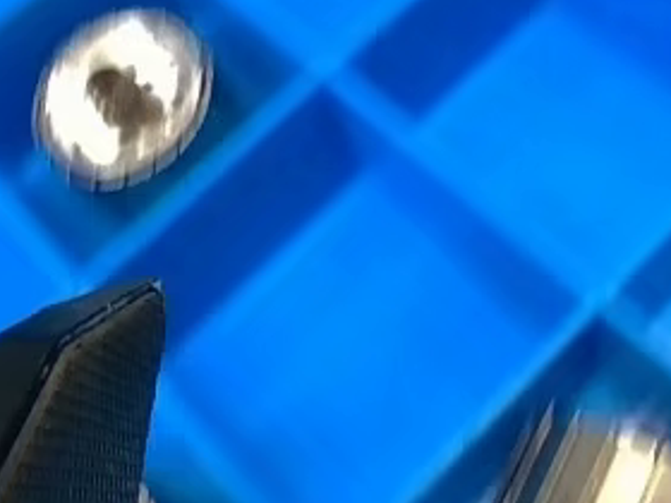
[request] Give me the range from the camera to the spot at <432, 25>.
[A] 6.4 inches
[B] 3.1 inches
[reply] A
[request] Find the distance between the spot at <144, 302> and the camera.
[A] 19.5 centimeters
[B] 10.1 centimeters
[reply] B
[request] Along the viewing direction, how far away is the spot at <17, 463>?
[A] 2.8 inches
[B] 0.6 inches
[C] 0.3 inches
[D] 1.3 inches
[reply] A
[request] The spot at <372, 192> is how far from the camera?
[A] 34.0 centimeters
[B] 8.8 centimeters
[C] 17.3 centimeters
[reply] C
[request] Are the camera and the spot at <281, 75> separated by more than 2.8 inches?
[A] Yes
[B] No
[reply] A
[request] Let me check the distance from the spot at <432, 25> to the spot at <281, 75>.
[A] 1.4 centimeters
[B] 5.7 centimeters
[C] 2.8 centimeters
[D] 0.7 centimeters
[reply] C
